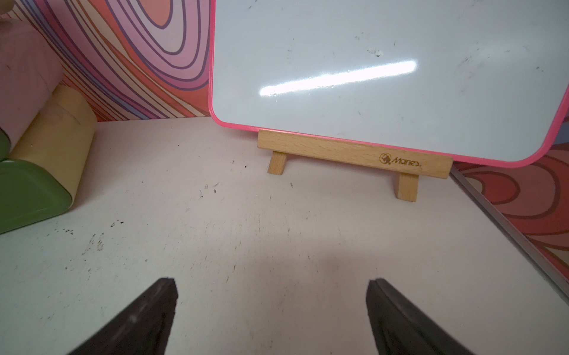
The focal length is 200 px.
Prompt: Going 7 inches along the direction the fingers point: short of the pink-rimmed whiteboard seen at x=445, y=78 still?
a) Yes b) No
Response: b

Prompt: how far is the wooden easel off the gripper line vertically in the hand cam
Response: up by 0.4 inches

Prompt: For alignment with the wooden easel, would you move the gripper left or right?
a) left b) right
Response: b

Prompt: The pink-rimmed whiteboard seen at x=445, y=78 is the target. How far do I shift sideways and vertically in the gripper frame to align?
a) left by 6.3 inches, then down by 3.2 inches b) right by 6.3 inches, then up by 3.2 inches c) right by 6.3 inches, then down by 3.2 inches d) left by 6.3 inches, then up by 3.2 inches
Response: b

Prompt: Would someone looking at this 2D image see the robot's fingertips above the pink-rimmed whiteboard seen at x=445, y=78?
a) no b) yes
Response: a

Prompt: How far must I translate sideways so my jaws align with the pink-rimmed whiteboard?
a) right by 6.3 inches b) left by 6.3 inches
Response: a

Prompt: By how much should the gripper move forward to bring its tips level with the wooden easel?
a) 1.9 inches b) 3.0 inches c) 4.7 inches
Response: c

